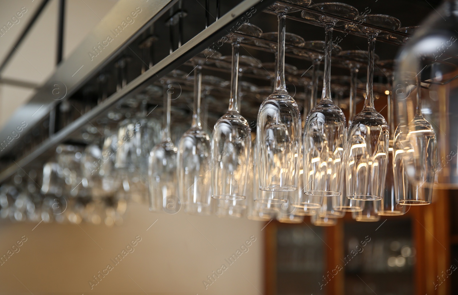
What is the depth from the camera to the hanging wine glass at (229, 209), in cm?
99.9
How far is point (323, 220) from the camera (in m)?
1.02
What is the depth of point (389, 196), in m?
0.76
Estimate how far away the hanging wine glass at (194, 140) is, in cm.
82.8
